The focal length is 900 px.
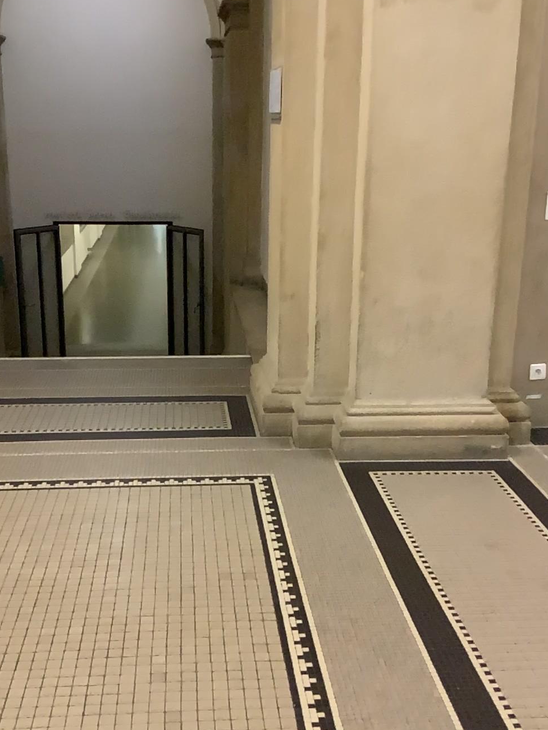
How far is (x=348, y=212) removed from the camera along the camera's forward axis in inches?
165

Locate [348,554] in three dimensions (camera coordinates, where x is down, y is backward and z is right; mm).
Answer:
(708, -3371, 279)

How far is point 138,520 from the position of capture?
3.63 meters

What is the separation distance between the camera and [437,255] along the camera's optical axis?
4.17 m

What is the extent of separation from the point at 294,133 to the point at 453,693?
2.80 meters

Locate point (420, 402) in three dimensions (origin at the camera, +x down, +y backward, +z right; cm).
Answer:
(18, -434, 70)

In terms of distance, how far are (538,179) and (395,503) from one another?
180cm

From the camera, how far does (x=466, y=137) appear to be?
4.06 m

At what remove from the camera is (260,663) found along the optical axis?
105 inches

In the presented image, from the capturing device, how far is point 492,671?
267 centimetres

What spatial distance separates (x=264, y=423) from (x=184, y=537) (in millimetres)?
1359

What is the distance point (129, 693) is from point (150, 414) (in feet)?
8.00

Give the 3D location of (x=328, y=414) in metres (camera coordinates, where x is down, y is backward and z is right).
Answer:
(0.25, -4.41, 0.26)

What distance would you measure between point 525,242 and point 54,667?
3.03m

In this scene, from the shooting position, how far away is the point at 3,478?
401 centimetres

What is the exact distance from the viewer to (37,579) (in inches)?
123

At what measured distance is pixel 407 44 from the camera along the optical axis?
389cm

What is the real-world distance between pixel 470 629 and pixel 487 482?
4.13 ft
